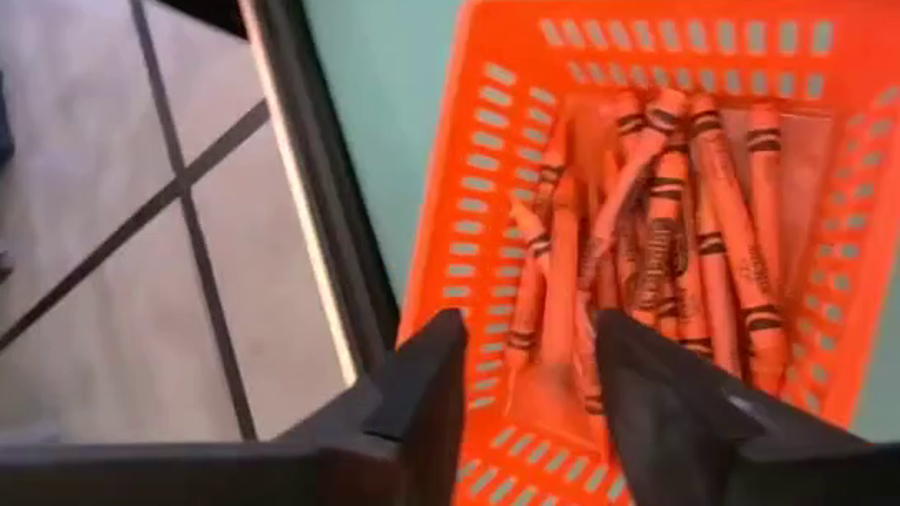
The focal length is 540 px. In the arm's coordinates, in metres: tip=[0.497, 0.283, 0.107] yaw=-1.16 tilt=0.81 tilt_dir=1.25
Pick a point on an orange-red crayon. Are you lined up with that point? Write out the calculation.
Orange-red crayon: at (764, 327)
Going straight down, the gripper lands at: (690, 333)
Error right in the picture ≈ 0.025 m
Error up in the picture ≈ 0.001 m
Picture right, in the arm's axes = (cos(yaw), sin(yaw)) = (cos(-1.16), sin(-1.16)) = (0.399, -0.917)
Picture up, in the arm's axes = (-sin(yaw), cos(yaw)) = (0.917, 0.399)
Move = error right * picture right + error up * picture up = 0.025 * (0.399, -0.917) + 0.001 * (0.917, 0.399) = (0.011, -0.023) m
New position = tip + move = (0.497, 0.283) + (0.011, -0.023) = (0.508, 0.260) m
Length of the move = sqrt(0.011^2 + (-0.023)^2) = 0.025 m
Lined up (within 0.02 m)? 0.025 >= 0.02, so no
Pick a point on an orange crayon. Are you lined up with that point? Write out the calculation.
Orange crayon: at (532, 229)
Going straight down, the gripper lands at: (690, 333)
Error right in the picture ≈ -0.053 m
Error up in the picture ≈ 0.041 m
Picture right, in the arm's axes = (cos(yaw), sin(yaw)) = (cos(-1.16), sin(-1.16)) = (0.399, -0.917)
Picture up, in the arm's axes = (-sin(yaw), cos(yaw)) = (0.917, 0.399)
Move = error right * picture right + error up * picture up = -0.053 * (0.399, -0.917) + 0.041 * (0.917, 0.399) = (0.016, 0.065) m
New position = tip + move = (0.497, 0.283) + (0.016, 0.065) = (0.513, 0.348) m
Length of the move = sqrt(0.016^2 + 0.065^2) = 0.067 m
Lined up (within 0.02 m)? 0.067 >= 0.02, so no
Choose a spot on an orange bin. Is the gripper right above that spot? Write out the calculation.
Orange bin: at (857, 97)
Going straight down, the gripper lands at: (690, 333)
Error right in the picture ≈ 0.056 m
Error up in the picture ≈ 0.071 m
Picture right, in the arm's axes = (cos(yaw), sin(yaw)) = (cos(-1.16), sin(-1.16)) = (0.399, -0.917)
Picture up, in the arm's axes = (-sin(yaw), cos(yaw)) = (0.917, 0.399)
Move = error right * picture right + error up * picture up = 0.056 * (0.399, -0.917) + 0.071 * (0.917, 0.399) = (0.087, -0.023) m
New position = tip + move = (0.497, 0.283) + (0.087, -0.023) = (0.584, 0.260) m
Length of the move = sqrt(0.087^2 + (-0.023)^2) = 0.090 m
Lined up (within 0.02 m)? 0.090 >= 0.02, so no
